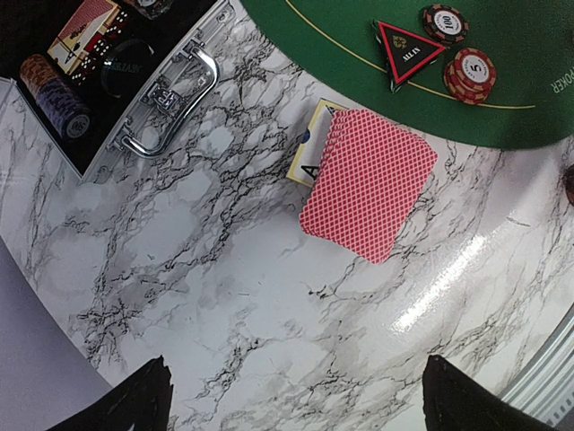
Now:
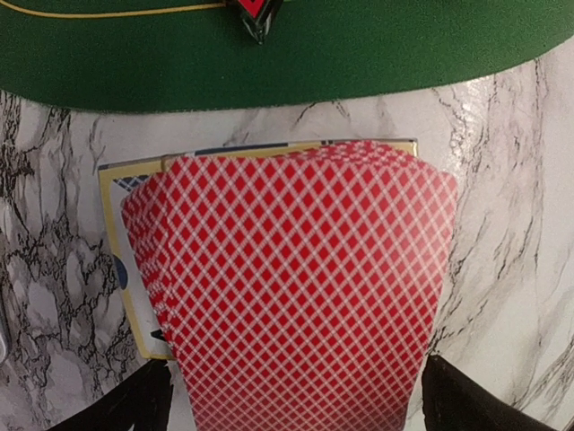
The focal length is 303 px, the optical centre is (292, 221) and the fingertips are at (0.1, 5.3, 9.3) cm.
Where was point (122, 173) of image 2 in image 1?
[330, 105]
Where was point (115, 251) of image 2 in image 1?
[309, 128]
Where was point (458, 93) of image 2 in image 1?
[456, 147]
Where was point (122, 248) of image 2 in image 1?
[313, 129]
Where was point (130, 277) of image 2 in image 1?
[310, 140]
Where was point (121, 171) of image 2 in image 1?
[330, 104]
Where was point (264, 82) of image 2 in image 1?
[387, 107]
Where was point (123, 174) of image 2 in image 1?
[330, 105]
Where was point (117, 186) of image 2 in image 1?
[326, 108]
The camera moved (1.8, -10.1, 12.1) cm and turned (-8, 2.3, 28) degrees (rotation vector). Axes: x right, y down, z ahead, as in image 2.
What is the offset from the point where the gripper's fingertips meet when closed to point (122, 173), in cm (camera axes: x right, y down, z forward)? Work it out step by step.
Same point in image 1: (330, 105)
Lens distortion: too large to triangulate
Estimated depth: about 7.5 cm
Right of the camera: about -4.8 cm
Down from the camera: about -1.3 cm
Offset = (right, down, depth) - fingertips = (-4.8, -1.3, 7.5) - (0.1, 5.3, 9.3) = (-4.9, -6.6, -1.8) cm
Would closing now pinch that exact spot? no
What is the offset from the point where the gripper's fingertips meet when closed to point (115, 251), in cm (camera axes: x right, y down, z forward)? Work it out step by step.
Same point in image 1: (309, 128)
Lens distortion: too large to triangulate
Estimated depth: about 8.0 cm
Right of the camera: about -5.3 cm
Down from the camera: about 0.9 cm
Offset = (right, down, depth) - fingertips = (-5.3, 0.9, 8.0) - (0.1, 5.3, 9.3) = (-5.4, -4.4, -1.3) cm
Would closing now pinch that exact spot? no
